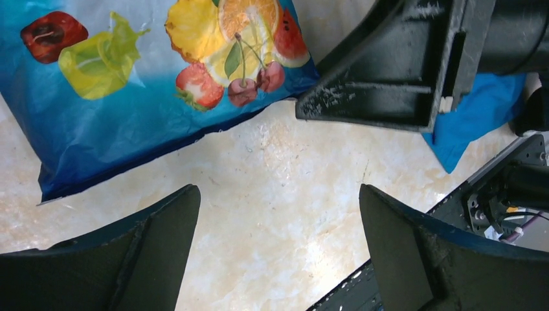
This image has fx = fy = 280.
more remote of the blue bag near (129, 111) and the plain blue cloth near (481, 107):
The plain blue cloth.
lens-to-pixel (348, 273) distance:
0.303 m.
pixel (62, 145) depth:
0.133 m.
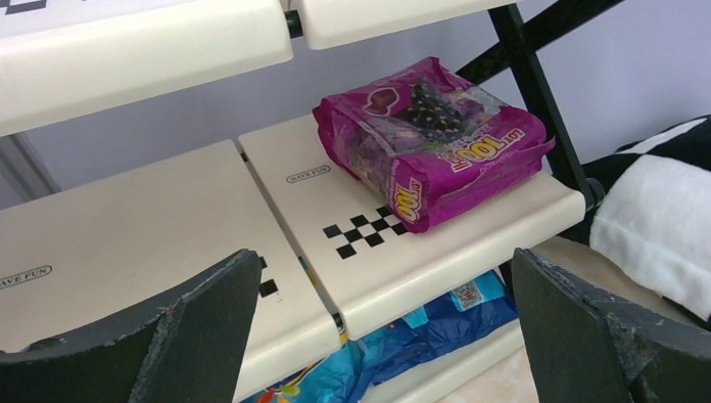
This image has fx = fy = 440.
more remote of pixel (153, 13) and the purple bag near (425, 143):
The purple bag near (425, 143).
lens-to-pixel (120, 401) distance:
0.073 m.
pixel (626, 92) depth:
0.612 m.
